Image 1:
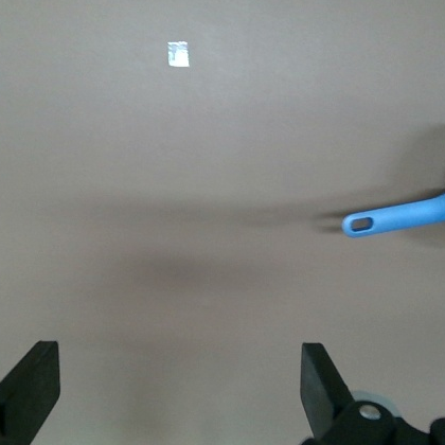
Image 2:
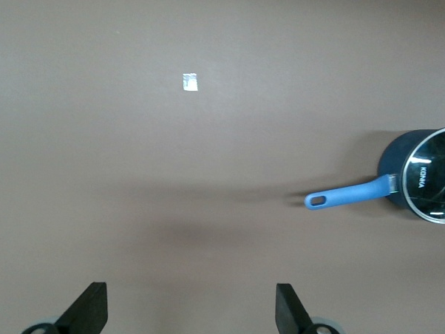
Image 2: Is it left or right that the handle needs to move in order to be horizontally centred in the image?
left
